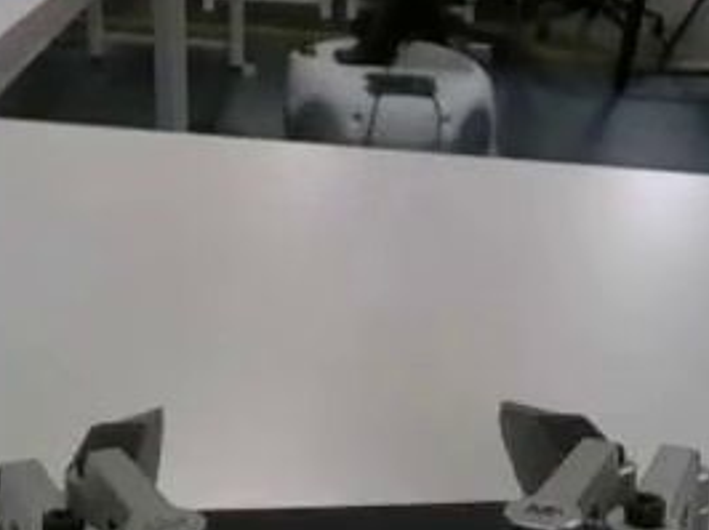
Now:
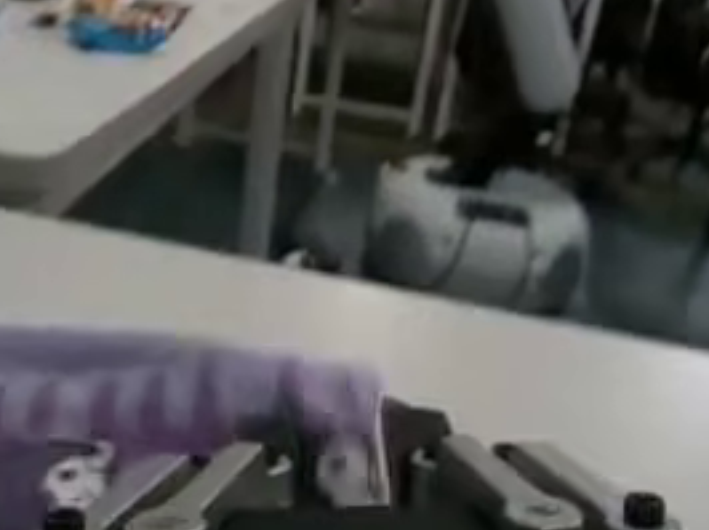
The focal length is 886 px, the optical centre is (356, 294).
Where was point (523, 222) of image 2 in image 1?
[430, 91]
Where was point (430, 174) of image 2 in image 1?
[338, 55]
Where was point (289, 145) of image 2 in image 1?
[195, 42]
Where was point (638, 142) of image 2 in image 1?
[544, 2]
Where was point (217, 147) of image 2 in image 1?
[129, 54]
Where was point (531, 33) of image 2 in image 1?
out of view
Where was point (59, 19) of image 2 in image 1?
out of view
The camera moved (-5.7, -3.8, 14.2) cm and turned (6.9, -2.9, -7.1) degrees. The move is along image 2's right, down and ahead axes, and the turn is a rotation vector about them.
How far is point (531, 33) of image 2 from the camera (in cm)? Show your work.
Match in image 1: out of view, so can't triangulate
Depth ≈ 201.4 cm
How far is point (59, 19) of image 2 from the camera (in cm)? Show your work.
Match in image 1: out of view, so can't triangulate
Depth ≈ 92.9 cm
